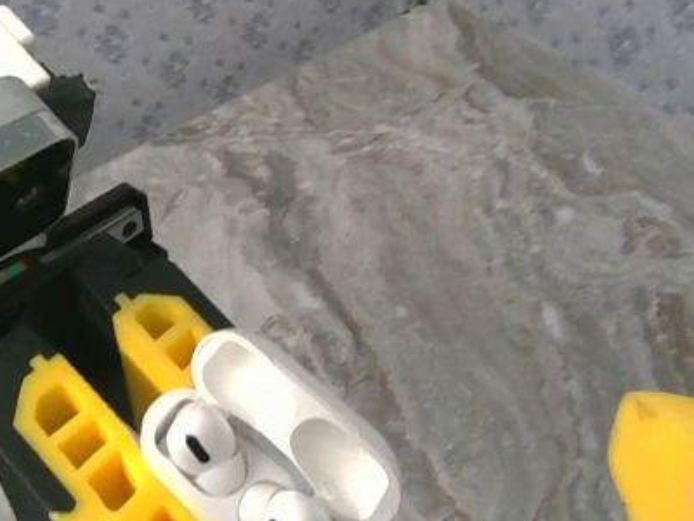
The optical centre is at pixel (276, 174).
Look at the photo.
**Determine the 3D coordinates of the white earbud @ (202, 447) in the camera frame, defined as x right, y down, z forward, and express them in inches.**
(-0.7, 2.5, 6.1)

